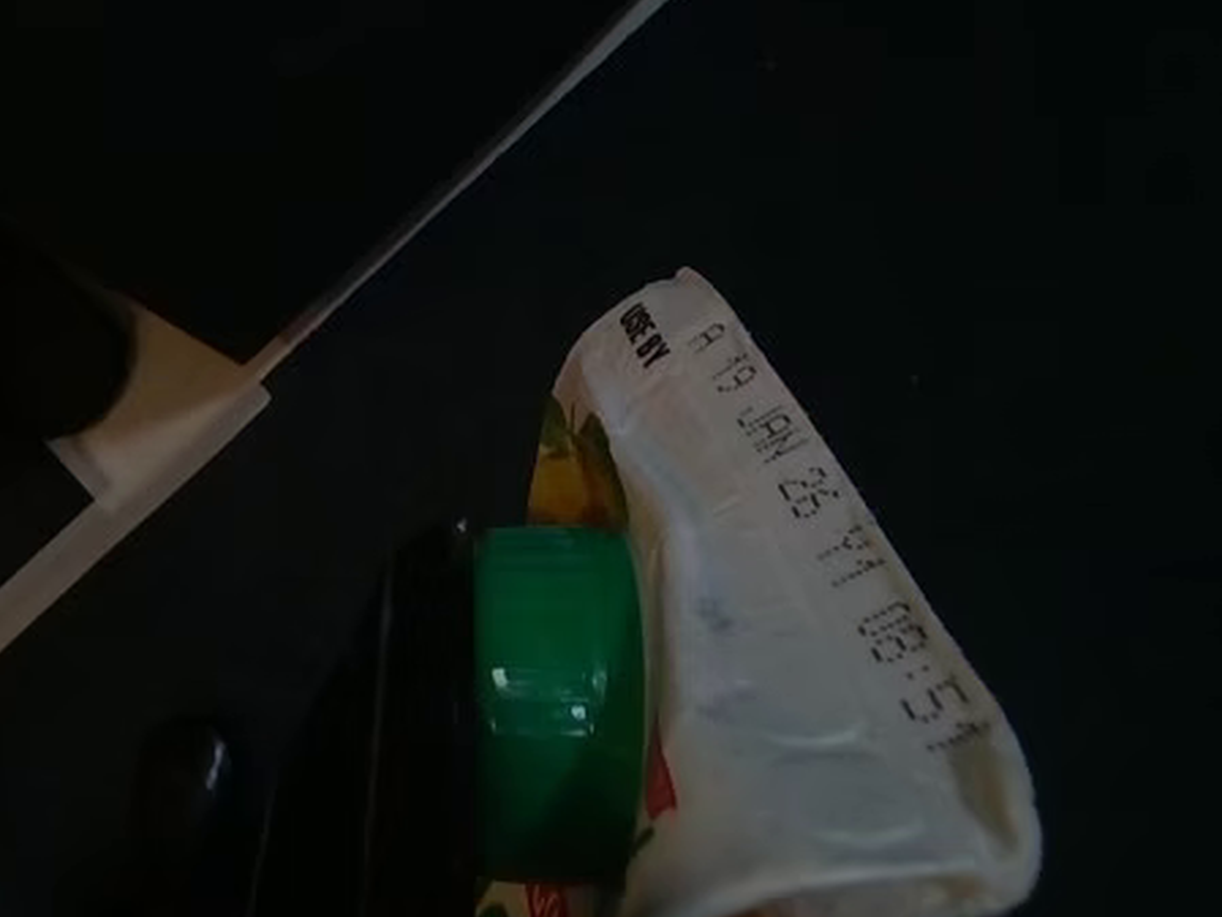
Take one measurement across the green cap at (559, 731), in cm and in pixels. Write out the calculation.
Real size ≈ 2.7 cm
Endpoints: (559, 529), (559, 880)
Size in the image = 880 − 529 = 351 px
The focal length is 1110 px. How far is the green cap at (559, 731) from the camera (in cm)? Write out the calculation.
Depth = focal length × real size ÷ size in the image = 1110 × 2.7 ÷ 351 = 8.5 cm
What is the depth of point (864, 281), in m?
0.65
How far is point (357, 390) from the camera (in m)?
0.68
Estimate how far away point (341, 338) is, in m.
0.69
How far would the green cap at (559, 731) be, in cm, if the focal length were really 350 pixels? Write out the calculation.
Depth = focal length × real size ÷ size in the image = 350 × 2.7 ÷ 351 = 2.7 cm
